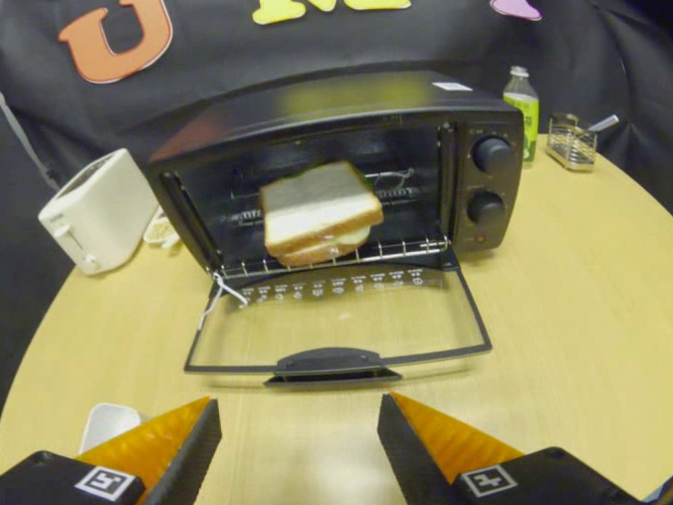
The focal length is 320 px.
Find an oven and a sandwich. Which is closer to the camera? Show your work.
Oven: at (345, 101), depth ~ 24.4 cm
Sandwich: at (320, 211), depth ~ 28.1 cm
Comparison: 24.4 < 28.1
Closer to the camera: oven
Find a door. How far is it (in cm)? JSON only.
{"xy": [341, 318], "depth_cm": 32.4}
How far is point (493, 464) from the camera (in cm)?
7.3
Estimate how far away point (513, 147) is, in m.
0.210
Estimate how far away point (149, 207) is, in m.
0.542
